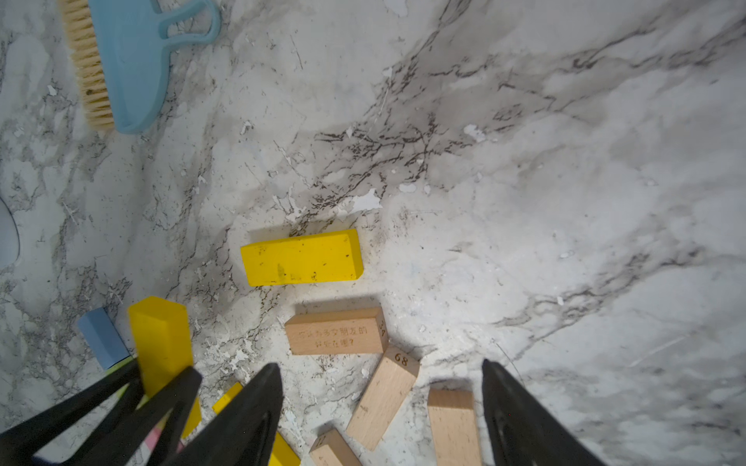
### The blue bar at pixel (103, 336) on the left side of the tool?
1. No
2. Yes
2

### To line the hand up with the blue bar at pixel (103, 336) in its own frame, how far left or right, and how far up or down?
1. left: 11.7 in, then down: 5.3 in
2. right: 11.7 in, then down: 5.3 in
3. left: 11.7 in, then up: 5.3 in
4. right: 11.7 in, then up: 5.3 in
1

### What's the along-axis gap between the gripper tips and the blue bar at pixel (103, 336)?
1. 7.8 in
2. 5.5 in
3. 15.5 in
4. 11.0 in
2

